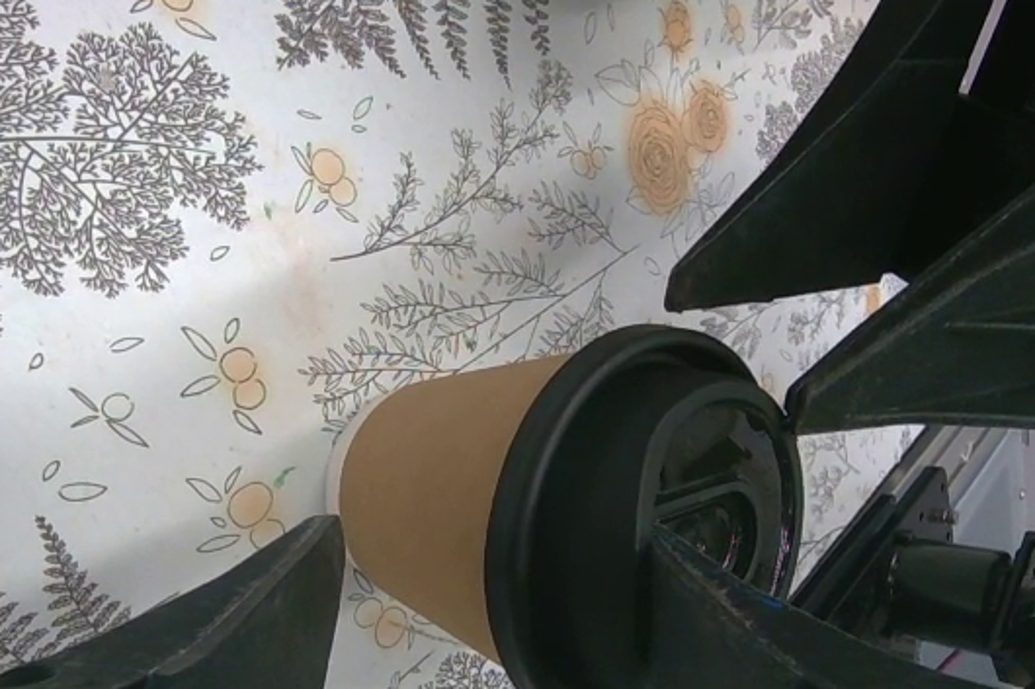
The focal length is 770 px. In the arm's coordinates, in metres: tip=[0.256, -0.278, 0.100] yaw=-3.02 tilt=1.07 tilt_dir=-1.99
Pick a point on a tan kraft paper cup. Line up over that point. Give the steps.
Tan kraft paper cup: pixel (418, 457)
Going straight down, the gripper lands at: (485, 538)
Gap right in the image ≈ 0.004 m
Gap up in the image ≈ 0.015 m
Image right, in the arm's axes = (cos(yaw), sin(yaw)) = (cos(-3.02), sin(-3.02)) = (-0.993, -0.121)
Image up, in the arm's axes = (-sin(yaw), cos(yaw)) = (0.121, -0.993)
Move = gap right * image right + gap up * image up = 0.004 * (-0.993, -0.121) + 0.015 * (0.121, -0.993) = (-0.002, -0.015) m
New position = tip + move = (0.256, -0.278) + (-0.002, -0.015) = (0.254, -0.293) m
Length of the move = sqrt((-0.002)^2 + (-0.015)^2) = 0.015 m
Lined up before moving (within 0.02 m)? 0.015 < 0.02, so yes
